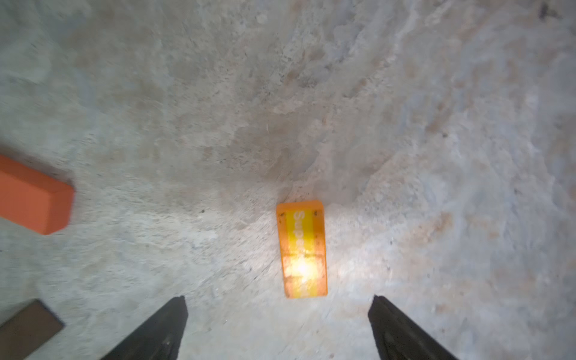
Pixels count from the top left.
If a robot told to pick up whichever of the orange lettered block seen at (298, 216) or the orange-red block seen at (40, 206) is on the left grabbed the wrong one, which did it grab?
the orange lettered block
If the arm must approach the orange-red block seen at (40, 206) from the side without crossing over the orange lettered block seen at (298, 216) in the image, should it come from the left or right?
left
